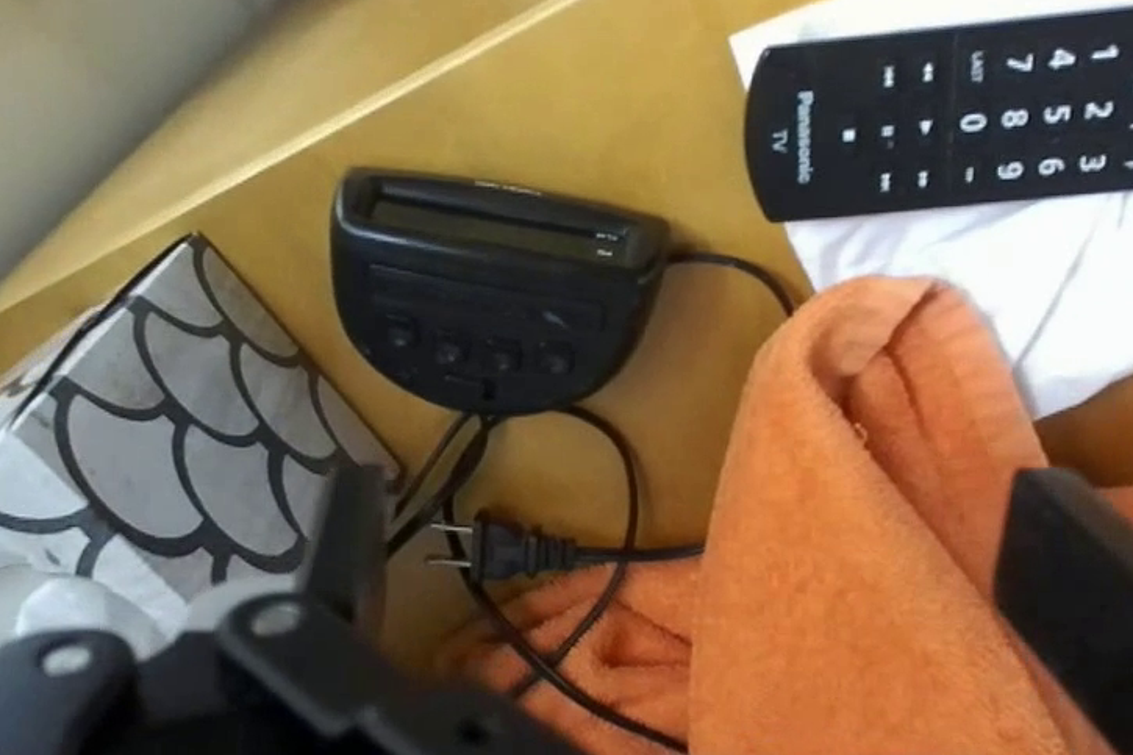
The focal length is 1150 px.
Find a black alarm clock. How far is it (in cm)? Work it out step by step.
Pixel: (494, 275)
Edges: (331, 267), (642, 329)
Apparent size = sqrt((642 - 331)^2 + (329 - 267)^2) = 317 px
Physical size: about 9.3 cm
Distance = focal length * physical size / apparent size = 1150 * 9.3 / 317 = 33.7 cm
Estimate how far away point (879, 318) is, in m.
0.335
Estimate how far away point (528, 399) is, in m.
0.338
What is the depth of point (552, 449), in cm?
39.9
